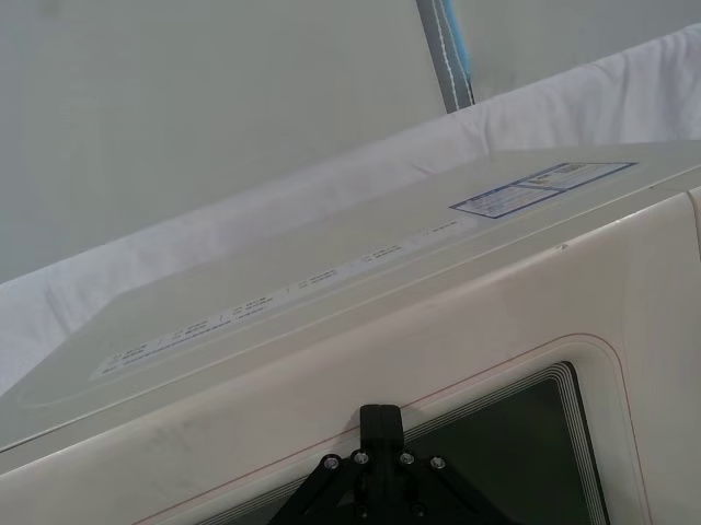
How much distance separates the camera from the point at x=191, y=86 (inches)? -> About 27.1 inches.
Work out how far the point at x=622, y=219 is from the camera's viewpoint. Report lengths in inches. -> About 7.2 inches.
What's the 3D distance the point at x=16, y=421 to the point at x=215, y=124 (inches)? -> About 23.4 inches.
